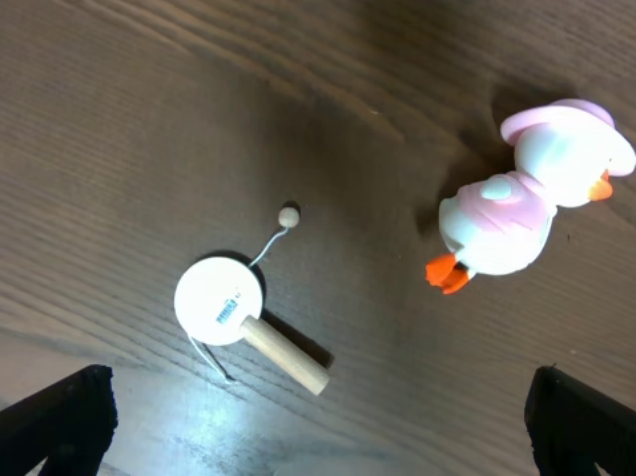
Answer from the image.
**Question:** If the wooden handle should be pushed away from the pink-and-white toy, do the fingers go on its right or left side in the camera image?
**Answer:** Right

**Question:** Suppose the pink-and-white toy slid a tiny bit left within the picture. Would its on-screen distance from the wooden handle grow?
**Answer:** No

